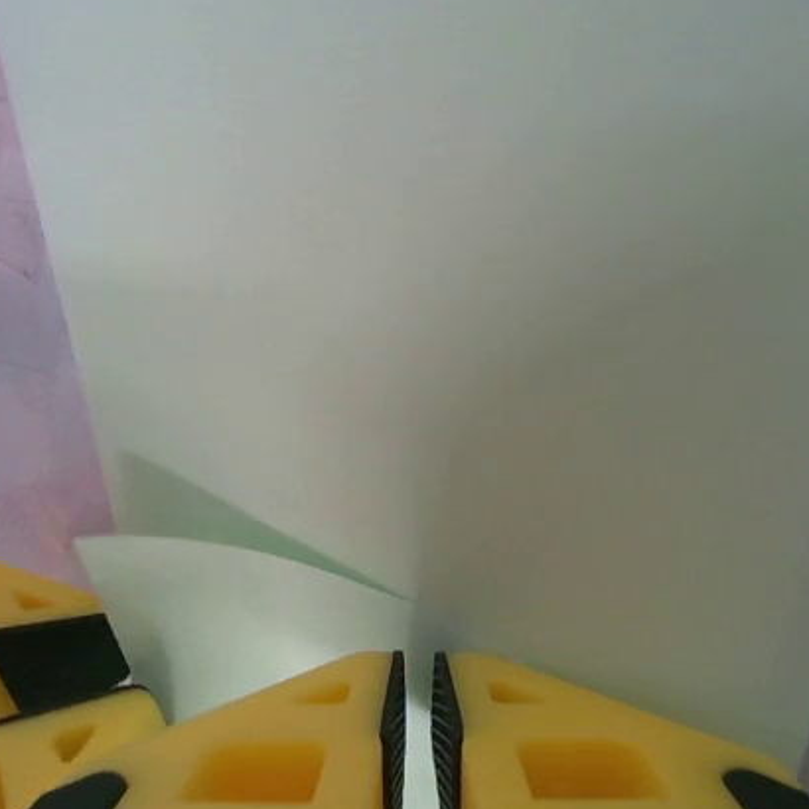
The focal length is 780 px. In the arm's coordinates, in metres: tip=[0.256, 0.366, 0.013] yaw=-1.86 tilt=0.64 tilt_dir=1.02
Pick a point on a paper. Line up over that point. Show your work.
Paper: at (521, 257)
Spot straight below the gripper: (432, 679)
Offset right in the image ≈ 0.012 m
Offset up in the image ≈ 0.052 m
Image right, in the arm's axes = (cos(yaw), sin(yaw)) = (cos(-1.86), sin(-1.86)) = (-0.285, -0.958)
Image up, in the arm's axes = (-sin(yaw), cos(yaw)) = (0.958, -0.285)
Move = offset right · image right + offset up · image up = 0.012 · (-0.285, -0.958) + 0.052 · (0.958, -0.285) = (0.046, -0.026) m
New position = tip + move = (0.256, 0.366) + (0.046, -0.026) = (0.302, 0.340) m
Distance to move = √(0.046² + (-0.026)²) = 0.053 m
Lined up to begin with (within 0.02 m)? 0.053 ≥ 0.02, so no
